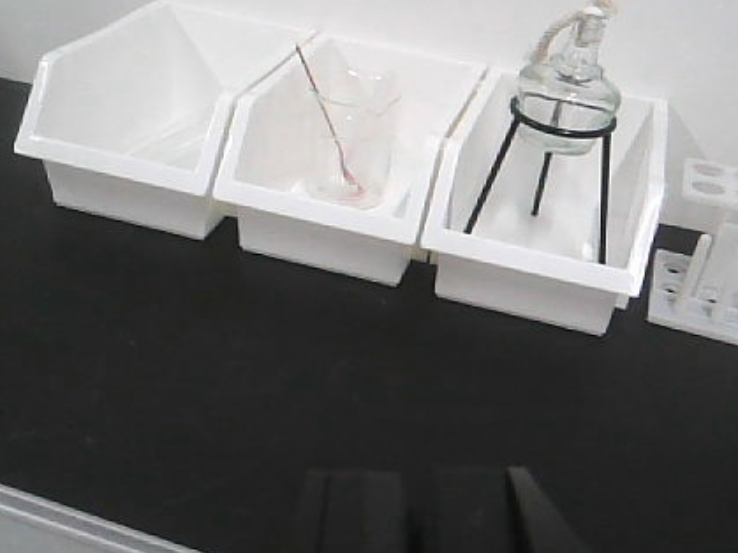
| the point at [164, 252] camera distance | 67.6 centimeters |
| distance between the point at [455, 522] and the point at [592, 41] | 58.6 centimeters |
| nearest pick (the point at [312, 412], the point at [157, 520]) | the point at [157, 520] |
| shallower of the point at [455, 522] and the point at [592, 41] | the point at [455, 522] |
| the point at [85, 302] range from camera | 61.5 centimeters |
